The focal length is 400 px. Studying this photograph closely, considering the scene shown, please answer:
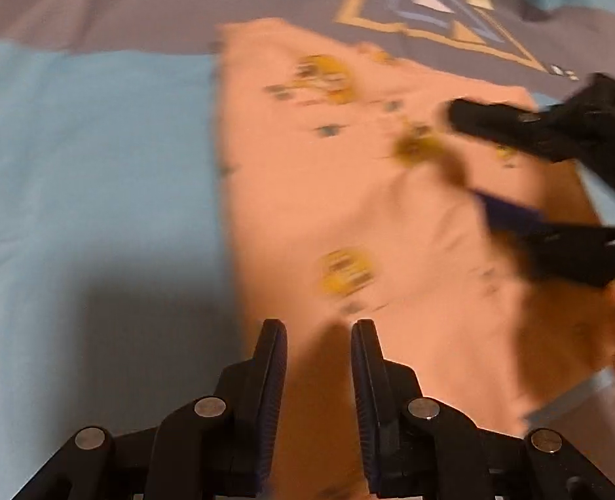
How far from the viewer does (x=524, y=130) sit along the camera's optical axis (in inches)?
4.97

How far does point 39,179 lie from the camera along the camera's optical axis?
0.504 feet

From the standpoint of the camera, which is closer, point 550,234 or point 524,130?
point 524,130

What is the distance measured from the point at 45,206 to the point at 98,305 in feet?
0.173

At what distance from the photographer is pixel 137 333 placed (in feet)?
0.474

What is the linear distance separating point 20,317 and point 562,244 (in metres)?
0.247

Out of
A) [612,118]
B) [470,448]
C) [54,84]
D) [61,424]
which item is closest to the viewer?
[470,448]

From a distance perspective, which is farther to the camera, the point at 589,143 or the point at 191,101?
the point at 191,101

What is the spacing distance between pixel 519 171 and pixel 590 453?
18.1 cm

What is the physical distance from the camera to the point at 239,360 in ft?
0.500

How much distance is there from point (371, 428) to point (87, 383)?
0.111m

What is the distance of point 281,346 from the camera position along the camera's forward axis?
108 millimetres

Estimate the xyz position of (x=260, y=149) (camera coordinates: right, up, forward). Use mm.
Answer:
(-22, 46, 180)

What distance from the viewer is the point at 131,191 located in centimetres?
16.6

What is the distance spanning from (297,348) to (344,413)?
3.0 cm

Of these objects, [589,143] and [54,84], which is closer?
[589,143]

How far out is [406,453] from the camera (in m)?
0.070

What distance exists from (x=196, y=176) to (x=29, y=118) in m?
0.096

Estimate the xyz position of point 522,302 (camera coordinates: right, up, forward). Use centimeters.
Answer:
(10.4, -2.6, 17.5)

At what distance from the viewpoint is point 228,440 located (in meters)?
0.074

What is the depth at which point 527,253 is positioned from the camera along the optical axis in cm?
18.5

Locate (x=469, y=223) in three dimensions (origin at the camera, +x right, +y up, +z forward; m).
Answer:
(0.077, 0.012, 0.182)

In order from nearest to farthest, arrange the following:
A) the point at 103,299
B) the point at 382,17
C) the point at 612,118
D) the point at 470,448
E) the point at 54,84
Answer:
the point at 470,448
the point at 612,118
the point at 103,299
the point at 54,84
the point at 382,17
